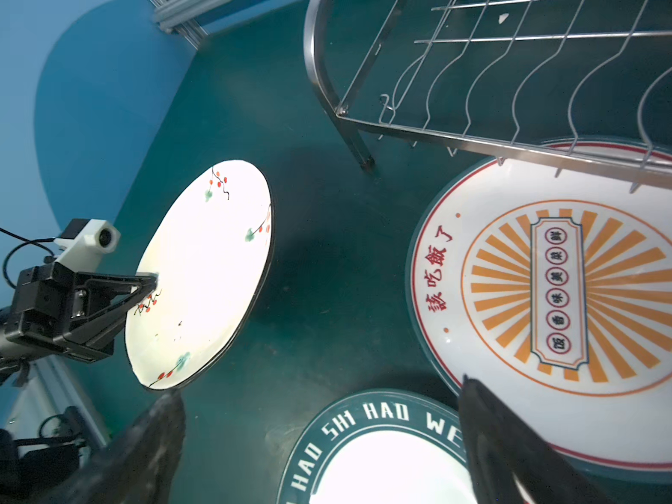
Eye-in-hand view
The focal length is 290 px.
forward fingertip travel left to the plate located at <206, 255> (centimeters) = 18.4
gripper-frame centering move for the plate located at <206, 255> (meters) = left 0.102 and down 0.057
